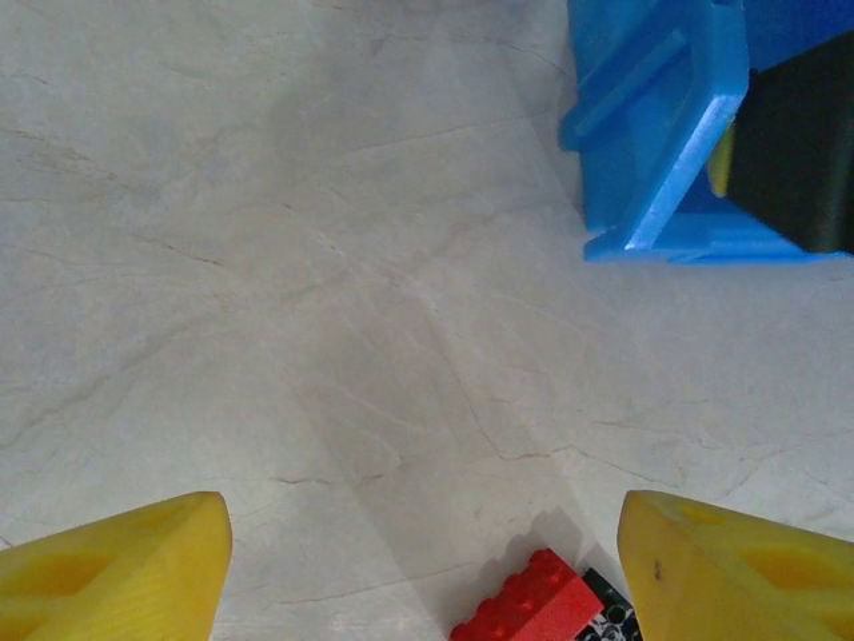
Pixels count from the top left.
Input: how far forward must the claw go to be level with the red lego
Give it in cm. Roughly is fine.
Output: about 7 centimeters
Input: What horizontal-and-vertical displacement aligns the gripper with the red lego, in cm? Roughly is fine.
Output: right by 5 centimeters and down by 13 centimeters
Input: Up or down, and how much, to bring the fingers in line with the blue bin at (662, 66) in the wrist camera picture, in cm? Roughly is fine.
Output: up by 7 centimeters
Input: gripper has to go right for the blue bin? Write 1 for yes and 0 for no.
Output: 1
